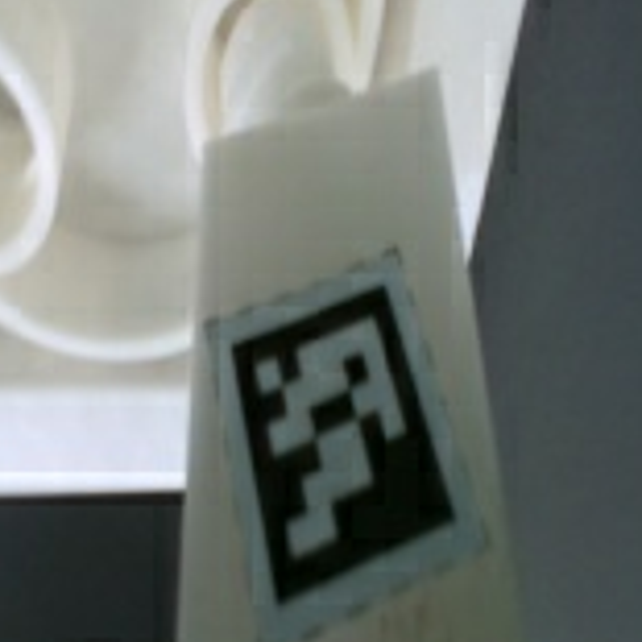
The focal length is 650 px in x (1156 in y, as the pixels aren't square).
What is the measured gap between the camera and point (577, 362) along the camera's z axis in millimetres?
207

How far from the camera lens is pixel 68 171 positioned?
0.498ft

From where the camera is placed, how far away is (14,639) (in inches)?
8.80

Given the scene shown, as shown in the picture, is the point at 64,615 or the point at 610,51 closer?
the point at 610,51

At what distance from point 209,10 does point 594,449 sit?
0.531 feet

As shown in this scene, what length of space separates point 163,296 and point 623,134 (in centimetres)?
12.1

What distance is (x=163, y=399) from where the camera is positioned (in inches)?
6.01

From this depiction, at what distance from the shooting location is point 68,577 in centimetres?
21.5

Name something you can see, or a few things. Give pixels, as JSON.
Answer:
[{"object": "leg", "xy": [329, 428]}, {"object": "seat", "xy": [72, 138]}]

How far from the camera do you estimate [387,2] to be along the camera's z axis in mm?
132

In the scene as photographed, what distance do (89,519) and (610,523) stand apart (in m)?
0.183

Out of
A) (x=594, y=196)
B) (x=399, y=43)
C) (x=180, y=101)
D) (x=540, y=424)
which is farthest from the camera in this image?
(x=540, y=424)

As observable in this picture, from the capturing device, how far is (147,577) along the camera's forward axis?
0.723 ft

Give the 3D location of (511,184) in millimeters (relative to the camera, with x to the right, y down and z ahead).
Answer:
(51, -20, 178)

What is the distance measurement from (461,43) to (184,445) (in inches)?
3.24

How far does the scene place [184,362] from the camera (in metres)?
0.153

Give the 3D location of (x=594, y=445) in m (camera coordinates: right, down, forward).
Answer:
(0.091, 0.024, 0.223)

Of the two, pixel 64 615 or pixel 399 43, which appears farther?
pixel 64 615
